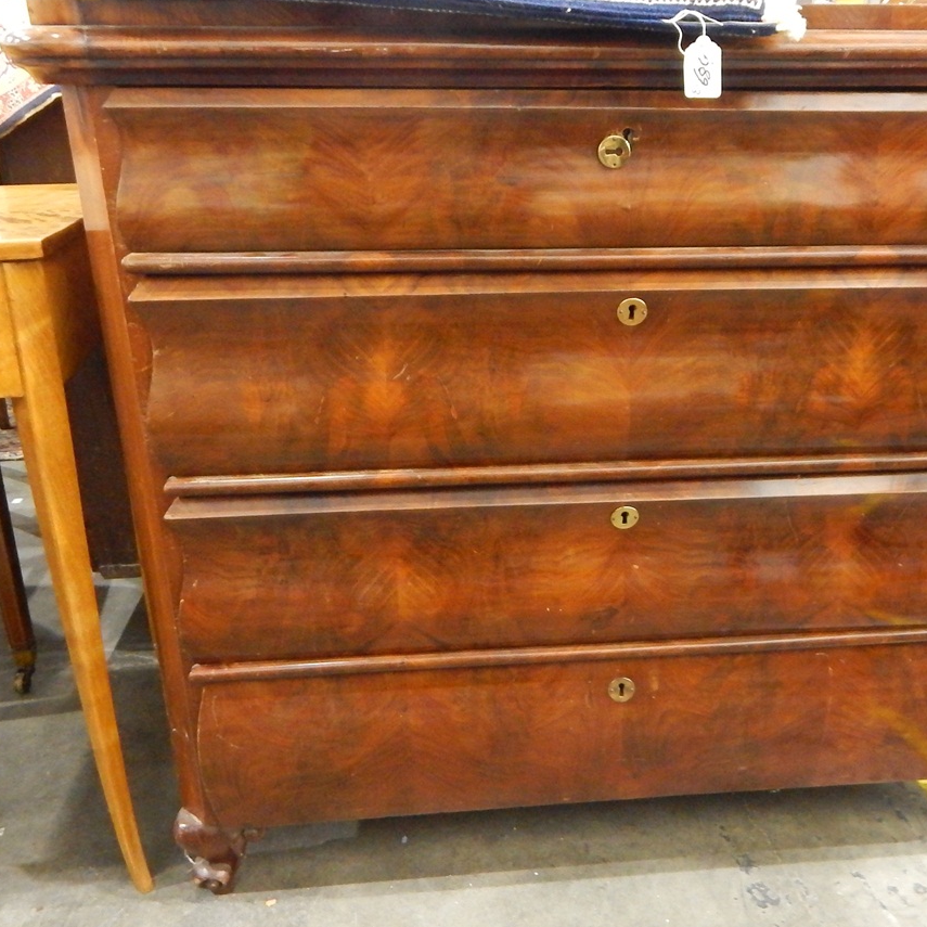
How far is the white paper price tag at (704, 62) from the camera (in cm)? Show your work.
Opposite edges: (702, 33), (702, 99)
Physical size ≈ 5.6 cm
Apparent size = 99 - 33 = 66 px
Focal length ≈ 920 px
Distance from the camera = focal length · physical size / apparent size = 920 · 5.6 / 66 = 78.1 cm
